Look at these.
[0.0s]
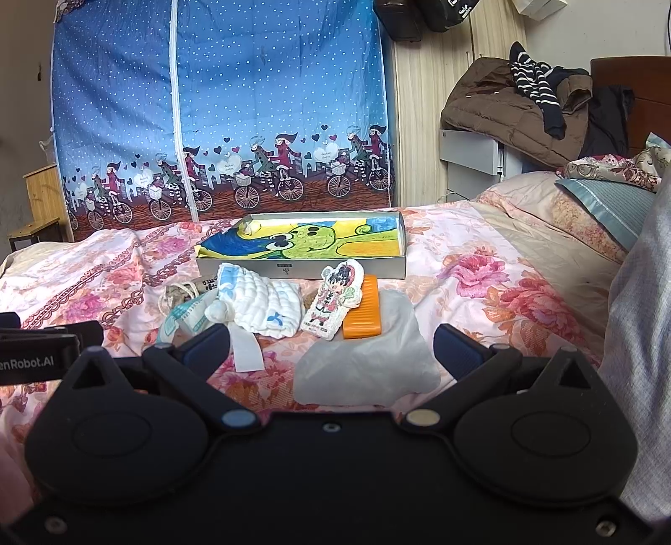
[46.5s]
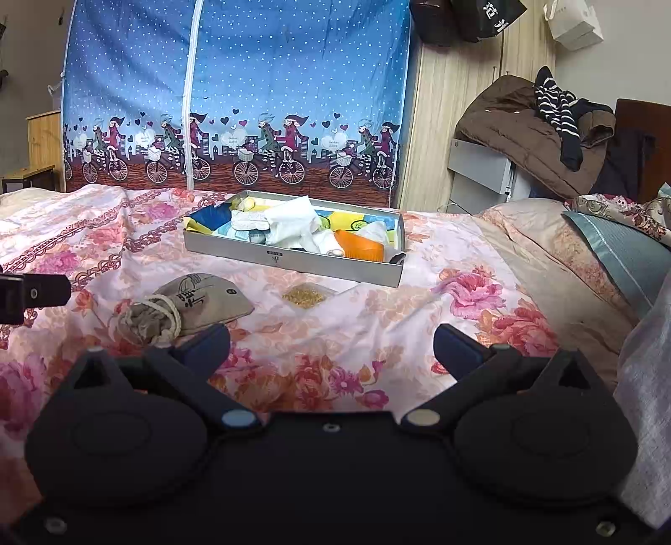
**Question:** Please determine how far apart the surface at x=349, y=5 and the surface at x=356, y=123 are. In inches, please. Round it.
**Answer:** That's roughly 20in.

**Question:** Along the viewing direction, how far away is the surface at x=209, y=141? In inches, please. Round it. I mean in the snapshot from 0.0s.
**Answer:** It's about 42in away.

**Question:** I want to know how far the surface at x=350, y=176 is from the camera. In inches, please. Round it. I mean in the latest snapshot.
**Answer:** I'd say 44in.

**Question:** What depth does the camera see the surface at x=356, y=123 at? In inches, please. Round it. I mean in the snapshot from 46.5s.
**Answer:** It's 41in away.

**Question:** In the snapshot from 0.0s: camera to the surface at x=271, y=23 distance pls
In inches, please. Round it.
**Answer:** The camera is 37in from the surface at x=271, y=23.

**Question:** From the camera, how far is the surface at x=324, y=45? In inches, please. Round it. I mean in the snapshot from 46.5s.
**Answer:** Looks like 36in.

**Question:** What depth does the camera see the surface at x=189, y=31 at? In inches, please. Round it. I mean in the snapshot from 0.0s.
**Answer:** I'd estimate 34in.

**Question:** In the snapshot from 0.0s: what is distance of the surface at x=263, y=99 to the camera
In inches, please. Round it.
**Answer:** I'd estimate 42in.

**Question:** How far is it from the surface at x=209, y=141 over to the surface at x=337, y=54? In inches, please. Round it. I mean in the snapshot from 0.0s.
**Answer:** My estimate is 25in.

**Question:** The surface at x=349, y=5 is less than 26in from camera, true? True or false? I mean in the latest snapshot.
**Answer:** false

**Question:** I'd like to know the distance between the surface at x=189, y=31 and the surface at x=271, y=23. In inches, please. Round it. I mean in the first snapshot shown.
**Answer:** ~13in

